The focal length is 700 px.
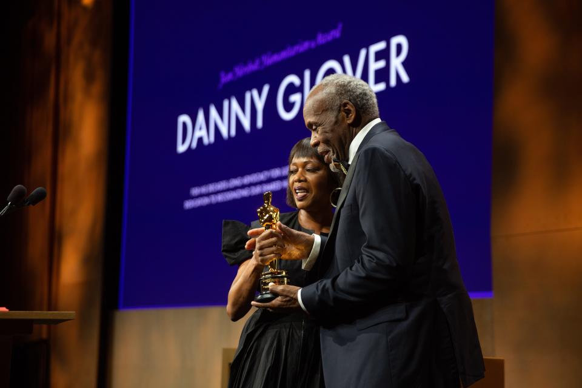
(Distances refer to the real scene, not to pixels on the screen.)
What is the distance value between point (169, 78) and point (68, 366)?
2.66m

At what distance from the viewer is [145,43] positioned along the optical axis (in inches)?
236

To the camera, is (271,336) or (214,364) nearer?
(271,336)

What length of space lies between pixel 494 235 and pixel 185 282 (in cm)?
270

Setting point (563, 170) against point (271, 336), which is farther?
point (563, 170)

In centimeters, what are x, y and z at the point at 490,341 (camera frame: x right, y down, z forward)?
(89, 66, 311)

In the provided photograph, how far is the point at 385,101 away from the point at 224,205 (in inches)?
60.4

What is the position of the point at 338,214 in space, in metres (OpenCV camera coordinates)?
(0.13, 0.06, 1.92)

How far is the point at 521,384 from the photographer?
9.59 ft

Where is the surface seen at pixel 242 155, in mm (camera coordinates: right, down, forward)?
(-334, -263, 4766)

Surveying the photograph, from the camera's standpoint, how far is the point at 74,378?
6.00 metres

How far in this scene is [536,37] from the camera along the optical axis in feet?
9.96

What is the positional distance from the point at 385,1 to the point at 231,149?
1.57m

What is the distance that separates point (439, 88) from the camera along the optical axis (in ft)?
11.3

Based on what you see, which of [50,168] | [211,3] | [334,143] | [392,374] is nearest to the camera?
[392,374]

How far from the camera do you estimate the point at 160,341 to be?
17.7ft

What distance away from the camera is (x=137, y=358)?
5.63m

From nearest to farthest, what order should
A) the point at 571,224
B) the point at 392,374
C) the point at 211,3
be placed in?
1. the point at 392,374
2. the point at 571,224
3. the point at 211,3

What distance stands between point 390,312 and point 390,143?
439 mm

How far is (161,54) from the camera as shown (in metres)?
5.76

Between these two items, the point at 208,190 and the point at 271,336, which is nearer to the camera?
the point at 271,336

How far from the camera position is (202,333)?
16.4ft

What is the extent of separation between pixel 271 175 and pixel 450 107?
1408 mm
